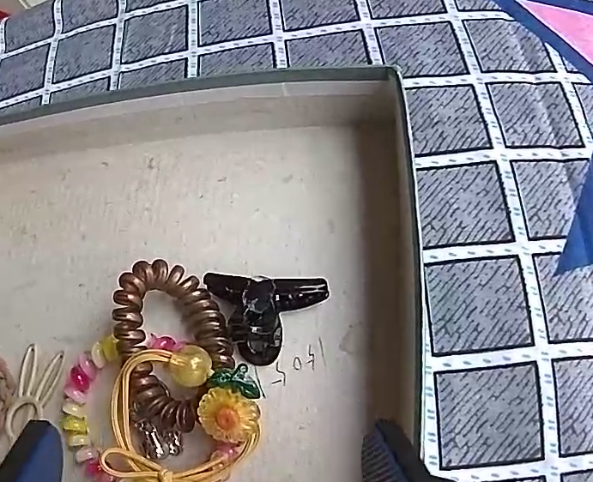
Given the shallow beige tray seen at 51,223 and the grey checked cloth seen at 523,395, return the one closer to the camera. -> the grey checked cloth
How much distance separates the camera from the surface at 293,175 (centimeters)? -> 20.9 centimeters
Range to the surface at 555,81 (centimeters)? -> 20.9 centimeters
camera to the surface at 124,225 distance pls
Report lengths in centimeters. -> 21.2 centimeters
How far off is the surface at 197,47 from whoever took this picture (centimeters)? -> 24.8 centimeters
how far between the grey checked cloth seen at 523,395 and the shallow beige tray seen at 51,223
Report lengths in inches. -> 8.1 inches
